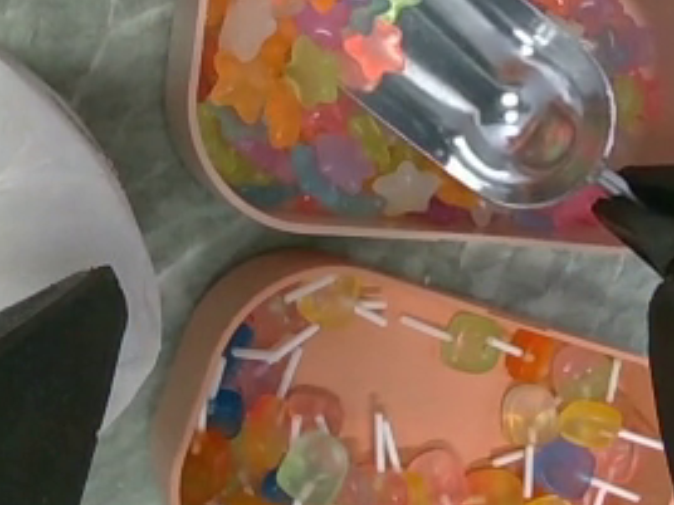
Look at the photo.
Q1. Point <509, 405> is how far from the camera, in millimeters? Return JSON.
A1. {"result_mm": 367}

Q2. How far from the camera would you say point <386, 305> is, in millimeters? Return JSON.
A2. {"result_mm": 336}

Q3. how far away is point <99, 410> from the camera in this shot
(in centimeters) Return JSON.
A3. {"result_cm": 14.9}

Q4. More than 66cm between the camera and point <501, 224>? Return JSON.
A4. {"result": false}

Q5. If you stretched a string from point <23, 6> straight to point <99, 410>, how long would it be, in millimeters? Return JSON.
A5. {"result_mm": 177}

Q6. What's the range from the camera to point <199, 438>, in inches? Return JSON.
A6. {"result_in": 11.9}

